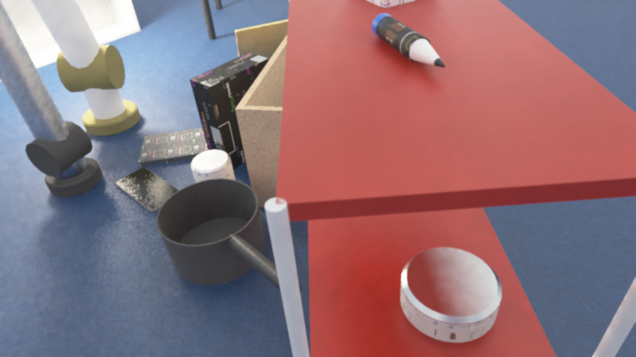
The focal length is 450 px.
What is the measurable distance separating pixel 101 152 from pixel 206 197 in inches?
16.94

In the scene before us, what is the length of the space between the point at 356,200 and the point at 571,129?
13.0cm

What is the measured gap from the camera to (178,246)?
693 millimetres

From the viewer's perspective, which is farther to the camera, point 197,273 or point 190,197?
point 190,197

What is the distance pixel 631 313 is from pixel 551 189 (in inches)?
4.68

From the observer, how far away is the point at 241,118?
771 millimetres

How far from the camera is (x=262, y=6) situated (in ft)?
6.483

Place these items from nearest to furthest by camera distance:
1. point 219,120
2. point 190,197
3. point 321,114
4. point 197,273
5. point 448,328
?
point 321,114 → point 448,328 → point 197,273 → point 190,197 → point 219,120

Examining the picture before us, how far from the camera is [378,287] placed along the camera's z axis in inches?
17.08

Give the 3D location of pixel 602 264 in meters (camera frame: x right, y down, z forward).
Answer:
(0.457, 0.138, 0.719)

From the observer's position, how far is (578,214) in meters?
0.812

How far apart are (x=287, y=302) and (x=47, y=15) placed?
0.997 meters

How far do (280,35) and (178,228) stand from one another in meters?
0.624

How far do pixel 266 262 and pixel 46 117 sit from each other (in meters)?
0.579

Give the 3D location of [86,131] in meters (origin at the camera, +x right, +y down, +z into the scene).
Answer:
(-0.607, -0.124, 1.178)

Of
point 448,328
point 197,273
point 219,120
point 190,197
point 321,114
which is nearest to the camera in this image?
point 321,114

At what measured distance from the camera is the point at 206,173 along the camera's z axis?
81.6 cm

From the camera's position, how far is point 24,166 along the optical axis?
107.5 centimetres

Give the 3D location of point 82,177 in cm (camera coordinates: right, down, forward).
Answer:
(-50.3, -0.2, 95.8)

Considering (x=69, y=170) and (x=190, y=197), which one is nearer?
(x=190, y=197)

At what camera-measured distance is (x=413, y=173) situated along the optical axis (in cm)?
22.2

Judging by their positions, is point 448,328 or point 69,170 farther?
point 69,170

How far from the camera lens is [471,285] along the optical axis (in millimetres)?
385
